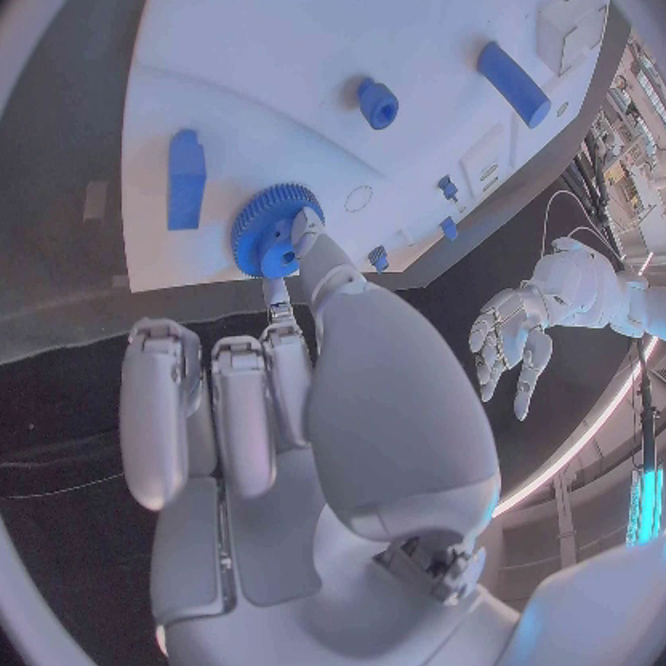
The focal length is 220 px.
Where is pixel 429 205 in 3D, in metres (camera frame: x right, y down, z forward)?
(0.109, -0.113, 0.210)

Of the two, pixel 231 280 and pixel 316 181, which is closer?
pixel 316 181

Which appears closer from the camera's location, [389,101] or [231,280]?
[389,101]

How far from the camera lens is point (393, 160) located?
118 mm

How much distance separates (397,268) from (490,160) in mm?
215

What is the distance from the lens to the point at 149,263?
96mm

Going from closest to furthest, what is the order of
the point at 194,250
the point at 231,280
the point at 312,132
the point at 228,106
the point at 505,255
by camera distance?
the point at 228,106 < the point at 312,132 < the point at 194,250 < the point at 231,280 < the point at 505,255

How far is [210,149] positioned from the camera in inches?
2.66

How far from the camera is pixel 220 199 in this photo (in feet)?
0.301

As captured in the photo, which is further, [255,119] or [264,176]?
[264,176]

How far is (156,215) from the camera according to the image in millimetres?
76

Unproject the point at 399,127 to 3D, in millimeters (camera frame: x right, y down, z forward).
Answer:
(37, -90, 94)

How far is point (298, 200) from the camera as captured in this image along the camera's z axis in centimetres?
10.7

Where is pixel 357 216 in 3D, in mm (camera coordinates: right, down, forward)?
(21, -78, 170)

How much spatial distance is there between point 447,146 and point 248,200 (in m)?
0.151

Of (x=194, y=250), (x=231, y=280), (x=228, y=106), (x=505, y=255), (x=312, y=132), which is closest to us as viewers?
(x=228, y=106)

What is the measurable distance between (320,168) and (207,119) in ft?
0.217

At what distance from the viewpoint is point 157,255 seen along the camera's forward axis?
0.096m

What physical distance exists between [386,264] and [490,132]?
162 millimetres

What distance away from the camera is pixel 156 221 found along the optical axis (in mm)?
79

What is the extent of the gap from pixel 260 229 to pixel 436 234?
291mm

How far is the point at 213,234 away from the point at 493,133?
234 mm

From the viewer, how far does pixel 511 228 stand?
21.44 inches
